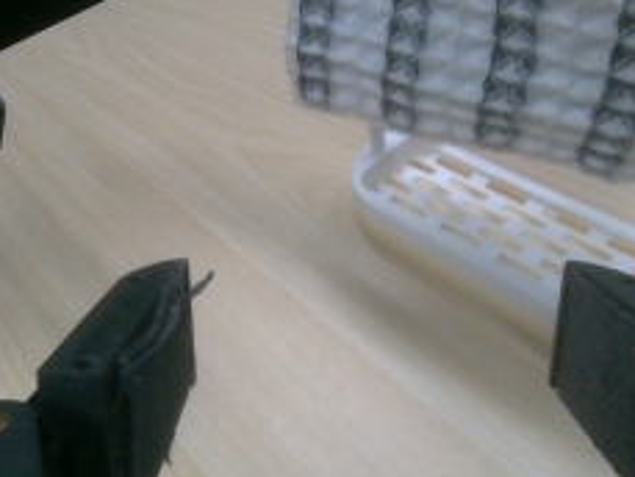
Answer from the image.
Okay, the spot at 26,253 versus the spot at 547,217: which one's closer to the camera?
the spot at 547,217

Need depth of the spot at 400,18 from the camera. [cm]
approximately 20.0 centimeters

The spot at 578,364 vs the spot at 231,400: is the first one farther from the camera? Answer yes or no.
no

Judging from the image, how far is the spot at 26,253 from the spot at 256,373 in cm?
approximately 16.0 centimeters

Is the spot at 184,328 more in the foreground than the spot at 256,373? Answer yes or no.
yes

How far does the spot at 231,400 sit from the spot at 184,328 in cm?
approximately 16.8 centimeters

